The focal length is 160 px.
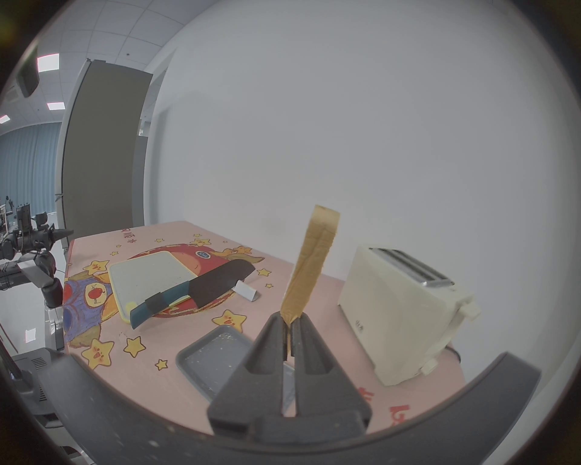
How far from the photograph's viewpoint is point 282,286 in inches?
15.50

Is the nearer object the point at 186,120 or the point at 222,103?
the point at 222,103

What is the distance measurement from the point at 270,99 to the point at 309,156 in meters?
0.281

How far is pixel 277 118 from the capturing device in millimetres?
470

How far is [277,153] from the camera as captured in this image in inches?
19.39

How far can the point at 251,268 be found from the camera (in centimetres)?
37.2

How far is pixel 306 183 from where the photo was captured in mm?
468

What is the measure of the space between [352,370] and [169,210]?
118.0 cm

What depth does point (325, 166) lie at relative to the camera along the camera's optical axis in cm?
43.4

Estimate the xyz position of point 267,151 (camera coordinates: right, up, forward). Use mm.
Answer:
(-79, 278, 507)

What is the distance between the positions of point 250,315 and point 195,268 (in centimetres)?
21.9

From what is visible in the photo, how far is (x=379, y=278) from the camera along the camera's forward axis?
0.229 meters

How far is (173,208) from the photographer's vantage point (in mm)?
848

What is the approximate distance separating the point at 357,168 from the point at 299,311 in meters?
0.429

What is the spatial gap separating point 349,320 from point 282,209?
37.5cm

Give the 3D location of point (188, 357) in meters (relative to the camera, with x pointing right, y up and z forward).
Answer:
(-0.145, -0.179, 0.161)

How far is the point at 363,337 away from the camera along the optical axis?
229 mm

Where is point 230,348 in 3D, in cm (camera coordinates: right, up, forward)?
(-9.2, -17.9, 19.7)

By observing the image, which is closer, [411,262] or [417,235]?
[411,262]

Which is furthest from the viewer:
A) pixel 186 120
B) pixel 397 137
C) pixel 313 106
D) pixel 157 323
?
pixel 186 120

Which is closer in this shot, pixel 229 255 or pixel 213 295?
pixel 213 295

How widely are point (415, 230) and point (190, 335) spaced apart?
0.549 metres

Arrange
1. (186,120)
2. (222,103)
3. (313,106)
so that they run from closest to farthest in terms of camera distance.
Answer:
(313,106) → (222,103) → (186,120)
